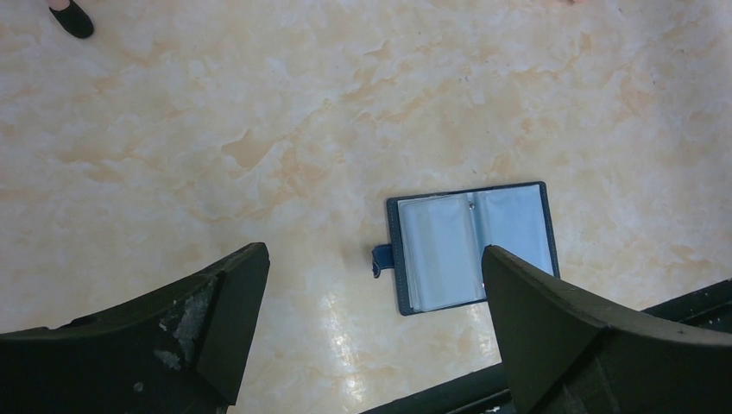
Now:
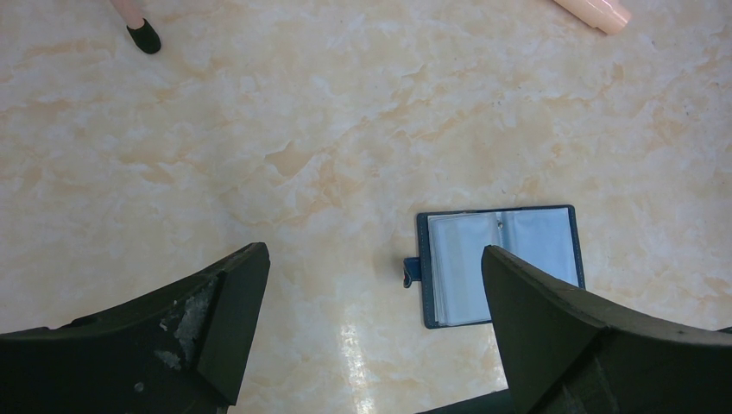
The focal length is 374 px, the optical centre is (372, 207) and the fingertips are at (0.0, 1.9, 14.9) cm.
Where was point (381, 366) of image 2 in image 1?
[358, 357]
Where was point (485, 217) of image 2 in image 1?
[456, 199]
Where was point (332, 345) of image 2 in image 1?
[306, 339]
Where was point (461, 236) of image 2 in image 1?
[433, 220]
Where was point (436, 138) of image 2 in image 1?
[403, 119]
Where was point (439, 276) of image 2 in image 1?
[412, 262]
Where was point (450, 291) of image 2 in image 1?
[423, 276]
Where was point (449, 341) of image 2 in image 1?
[424, 326]
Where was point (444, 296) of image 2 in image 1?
[418, 282]
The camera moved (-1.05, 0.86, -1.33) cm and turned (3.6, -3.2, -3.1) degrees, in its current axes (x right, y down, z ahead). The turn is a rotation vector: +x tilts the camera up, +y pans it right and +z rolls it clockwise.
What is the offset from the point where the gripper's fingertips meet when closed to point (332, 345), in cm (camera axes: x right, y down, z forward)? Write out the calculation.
Same point in image 1: (306, 339)
Lens distortion: small
Corrected for the turn = (306, 339) rotated by (-3.6, 3.2, 3.1) degrees = (318, 361)
Parallax in y = 361 - 345 = 16 px
Pixels from centre = 361 - 207 = 154 px
Depth = (focal length * move down - pixels from centre * move ahead) / parallax = (374 * 0.86 - 154 * (-1.33)) / 16 = (321.64 - (-204.82)) / 16 = 526.46 / 16 = 32.9 cm
Right of the camera = (x - centre x) * depth / focal length = (332 - 372) * 32.9 / 374 = -3.5 cm
Down from the camera = (y - centre y) * depth / focal length = (345 - 207) * 32.9 / 374 = 12.1 cm
Offset = (right, down, depth) - fingertips = (-3.5, 12.1, 32.9) - (0.0, 1.9, 14.9) = (-3.5, 10.2, 18.0) cm
Is that point where the fingertips would close? no
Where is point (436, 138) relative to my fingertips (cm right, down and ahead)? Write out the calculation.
Same point in image 1: (403, 119)
Lens distortion: small
Corrected for the turn = (403, 119) rotated by (-3.6, 3.2, 3.1) degrees = (428, 145)
Parallax in x = 428 - 436 = -8 px, too small to triangulate
Estimated depth ≈ 35.5 cm
Right of the camera = (x - centre x) * depth / focal length = (436 - 372) * 35.5 / 374 = 6.1 cm
Down from the camera = (y - centre y) * depth / focal length = (138 - 207) * 35.5 / 374 = -6.5 cm
Offset = (right, down, depth) - fingertips = (6.1, -6.5, 35.5) - (0.0, 1.9, 14.9) = (6.1, -8.4, 20.6) cm
Is that point where the fingertips would close? no
